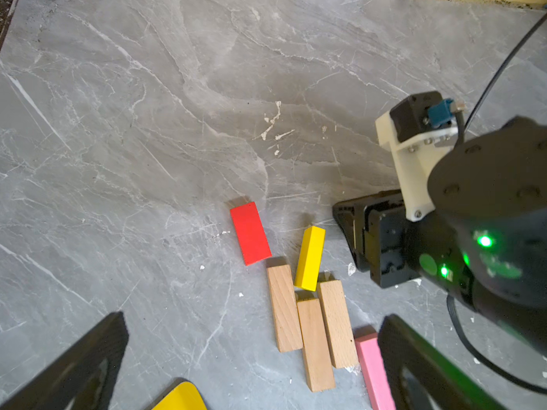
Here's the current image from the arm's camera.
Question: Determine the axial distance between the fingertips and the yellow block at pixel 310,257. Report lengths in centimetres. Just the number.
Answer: 15.1

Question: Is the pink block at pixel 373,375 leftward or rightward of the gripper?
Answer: right

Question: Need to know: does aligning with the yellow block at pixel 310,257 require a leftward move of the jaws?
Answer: No

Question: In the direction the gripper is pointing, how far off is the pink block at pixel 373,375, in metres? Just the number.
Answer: 0.085

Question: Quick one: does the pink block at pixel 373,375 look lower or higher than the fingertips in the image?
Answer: Lower

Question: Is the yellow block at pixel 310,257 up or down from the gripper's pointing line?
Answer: down

